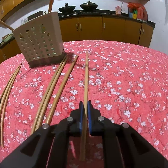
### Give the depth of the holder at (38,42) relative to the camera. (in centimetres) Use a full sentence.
Looking through the camera, the holder at (38,42) is about 15.7 cm away.

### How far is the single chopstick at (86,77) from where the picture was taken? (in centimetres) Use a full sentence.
Along the camera's viewing axis, the single chopstick at (86,77) is 16.5 cm out.

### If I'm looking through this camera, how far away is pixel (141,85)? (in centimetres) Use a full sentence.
From the lens, pixel (141,85) is about 14.4 cm away.

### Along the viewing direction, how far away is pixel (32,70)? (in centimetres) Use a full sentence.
Pixel (32,70) is at a depth of 20.6 cm.

